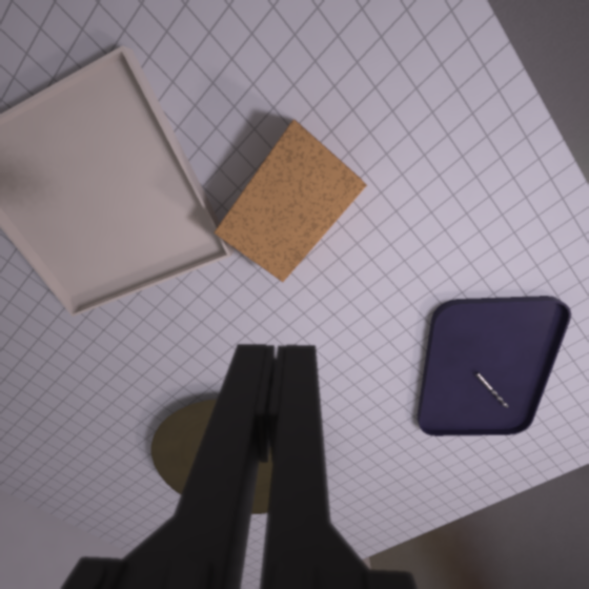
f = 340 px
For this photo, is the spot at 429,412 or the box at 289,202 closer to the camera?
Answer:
The box at 289,202.
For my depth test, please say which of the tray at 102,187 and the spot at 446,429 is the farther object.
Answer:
The spot at 446,429.
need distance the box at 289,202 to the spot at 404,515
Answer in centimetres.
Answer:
53.2 centimetres.
